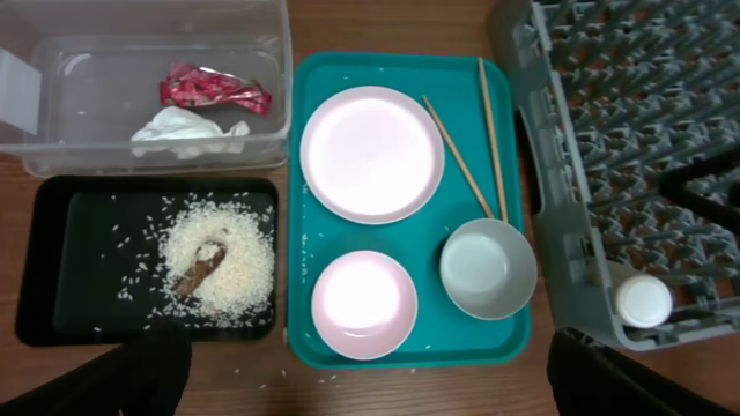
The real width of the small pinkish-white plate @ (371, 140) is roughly 7 inches.
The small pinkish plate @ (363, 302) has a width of 5 inches.
